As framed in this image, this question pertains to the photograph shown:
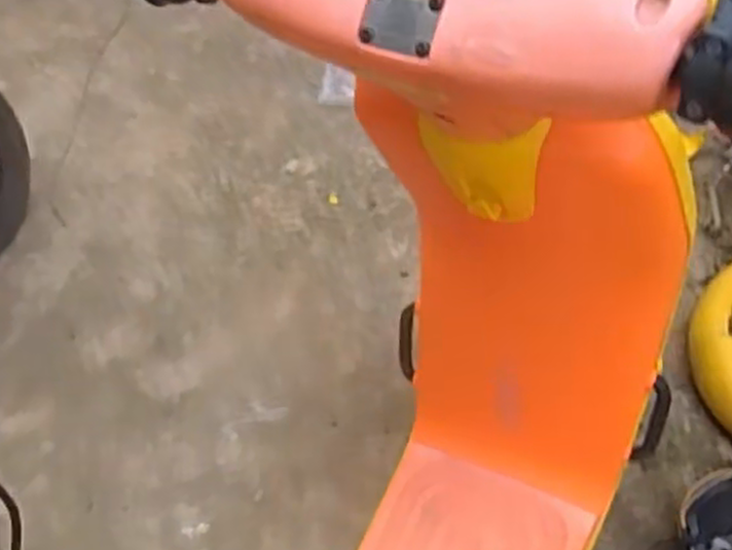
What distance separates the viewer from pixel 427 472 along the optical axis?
110.1 centimetres

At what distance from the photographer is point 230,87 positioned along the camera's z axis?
6.243 feet

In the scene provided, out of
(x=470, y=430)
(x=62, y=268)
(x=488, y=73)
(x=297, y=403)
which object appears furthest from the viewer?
(x=62, y=268)

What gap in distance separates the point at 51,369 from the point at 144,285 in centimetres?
24.3

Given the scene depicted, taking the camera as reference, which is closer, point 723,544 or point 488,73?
point 488,73

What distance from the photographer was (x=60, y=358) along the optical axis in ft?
5.026

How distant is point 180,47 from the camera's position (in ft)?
6.382

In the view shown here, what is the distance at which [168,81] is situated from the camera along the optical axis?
1885 millimetres

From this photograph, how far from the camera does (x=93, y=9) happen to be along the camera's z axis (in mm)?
1987

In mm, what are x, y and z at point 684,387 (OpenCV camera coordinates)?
(597, 210, 1460)

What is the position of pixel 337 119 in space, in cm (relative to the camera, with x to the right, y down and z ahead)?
(-6.3, -35.0, 183.5)

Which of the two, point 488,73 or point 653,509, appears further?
point 653,509

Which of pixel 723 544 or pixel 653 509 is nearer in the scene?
pixel 723 544

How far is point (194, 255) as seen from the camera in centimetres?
167.3

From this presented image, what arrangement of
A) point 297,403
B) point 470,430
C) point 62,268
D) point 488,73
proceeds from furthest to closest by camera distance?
point 62,268 → point 297,403 → point 470,430 → point 488,73

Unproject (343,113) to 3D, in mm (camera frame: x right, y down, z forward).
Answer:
(-49, -363, 1834)

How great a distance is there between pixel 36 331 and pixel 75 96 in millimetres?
659

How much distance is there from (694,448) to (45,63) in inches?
65.86

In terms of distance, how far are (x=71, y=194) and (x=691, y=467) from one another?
133.5cm

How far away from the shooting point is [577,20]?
41.5cm

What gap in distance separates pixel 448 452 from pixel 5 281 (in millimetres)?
989

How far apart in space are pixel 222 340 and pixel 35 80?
2.837ft

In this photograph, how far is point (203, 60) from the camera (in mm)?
1929
